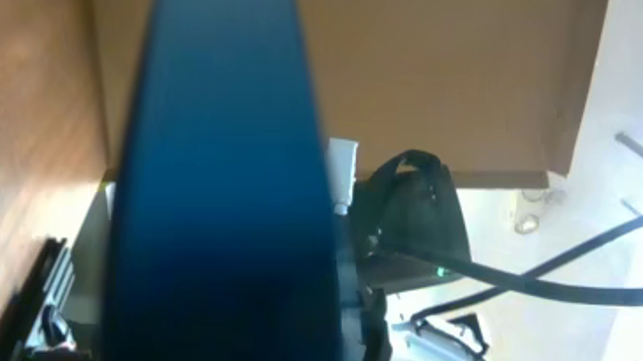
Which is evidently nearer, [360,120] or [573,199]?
[360,120]

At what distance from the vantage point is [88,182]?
802 millimetres

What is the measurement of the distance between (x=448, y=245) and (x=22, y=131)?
457 mm

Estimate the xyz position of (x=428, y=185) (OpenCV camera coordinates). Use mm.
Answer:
(52, 2, 301)

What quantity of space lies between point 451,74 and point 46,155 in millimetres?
640

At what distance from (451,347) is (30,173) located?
0.446m

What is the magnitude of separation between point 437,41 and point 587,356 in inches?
123.00

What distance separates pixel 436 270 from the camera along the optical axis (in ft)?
0.989

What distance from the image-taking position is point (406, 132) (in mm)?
996

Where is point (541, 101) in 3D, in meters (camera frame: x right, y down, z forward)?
(0.357, -0.133, 1.004)

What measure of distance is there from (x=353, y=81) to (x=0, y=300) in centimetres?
62.0

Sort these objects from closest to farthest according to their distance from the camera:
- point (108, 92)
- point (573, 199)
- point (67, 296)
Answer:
point (67, 296), point (108, 92), point (573, 199)

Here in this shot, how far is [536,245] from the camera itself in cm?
327.3

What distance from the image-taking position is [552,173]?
1.068 metres

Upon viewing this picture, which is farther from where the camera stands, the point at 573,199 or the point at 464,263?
the point at 573,199

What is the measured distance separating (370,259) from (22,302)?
16.76 inches

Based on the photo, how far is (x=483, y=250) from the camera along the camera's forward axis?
126.90 inches

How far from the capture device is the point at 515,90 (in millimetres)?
989

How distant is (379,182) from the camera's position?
0.310 m

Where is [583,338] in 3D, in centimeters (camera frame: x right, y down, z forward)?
(141.8, 86.5, 346.0)

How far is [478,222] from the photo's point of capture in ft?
10.324

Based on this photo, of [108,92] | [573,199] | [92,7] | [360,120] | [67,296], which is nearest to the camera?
[67,296]

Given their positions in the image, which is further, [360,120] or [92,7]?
[360,120]
